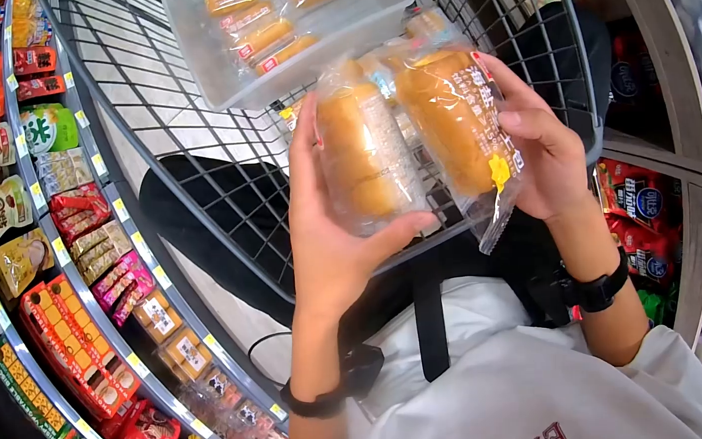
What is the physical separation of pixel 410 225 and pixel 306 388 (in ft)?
0.562

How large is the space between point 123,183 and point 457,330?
1.166m

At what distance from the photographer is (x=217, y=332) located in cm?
111.8

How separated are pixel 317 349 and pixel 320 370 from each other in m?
0.025

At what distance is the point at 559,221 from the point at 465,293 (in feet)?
0.472

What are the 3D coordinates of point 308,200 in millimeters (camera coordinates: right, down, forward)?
(-28, -13, 206)

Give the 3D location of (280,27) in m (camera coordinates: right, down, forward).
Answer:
(-0.110, -0.295, 0.403)

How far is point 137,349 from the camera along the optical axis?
68.60 inches

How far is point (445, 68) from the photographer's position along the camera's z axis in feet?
0.509

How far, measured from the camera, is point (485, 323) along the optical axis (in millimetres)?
308

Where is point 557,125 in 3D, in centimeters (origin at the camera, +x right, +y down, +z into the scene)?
(13.0, -6.2, 16.0)

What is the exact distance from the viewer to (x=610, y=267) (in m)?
0.205

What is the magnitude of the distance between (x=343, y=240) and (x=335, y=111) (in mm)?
84

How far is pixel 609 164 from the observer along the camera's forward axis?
437 millimetres

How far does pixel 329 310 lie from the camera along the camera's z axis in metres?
0.221

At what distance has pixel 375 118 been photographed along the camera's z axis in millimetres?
175

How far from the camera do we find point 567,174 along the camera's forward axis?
6.75 inches
